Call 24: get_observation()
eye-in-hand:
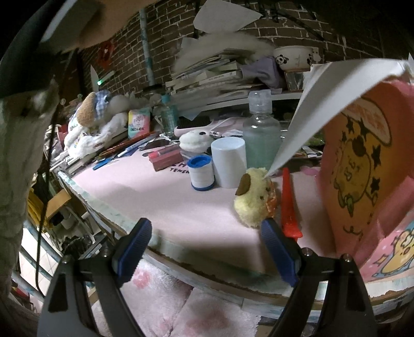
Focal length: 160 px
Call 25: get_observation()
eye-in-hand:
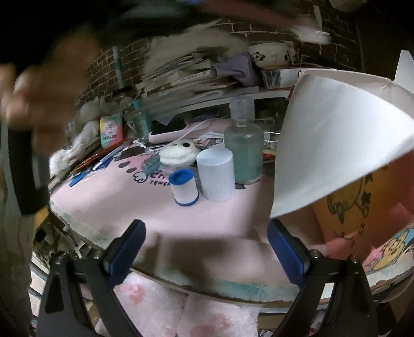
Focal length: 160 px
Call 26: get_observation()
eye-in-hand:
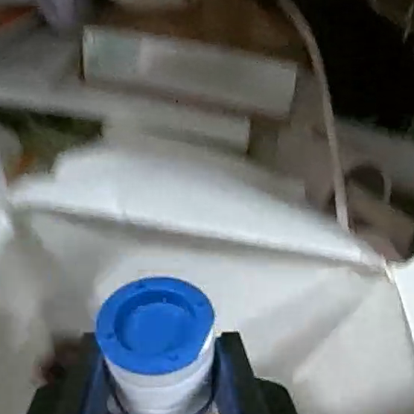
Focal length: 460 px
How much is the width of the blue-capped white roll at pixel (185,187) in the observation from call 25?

~2.8 cm

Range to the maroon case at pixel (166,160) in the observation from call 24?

~25.5 cm

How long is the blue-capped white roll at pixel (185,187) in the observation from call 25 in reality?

~4.3 cm

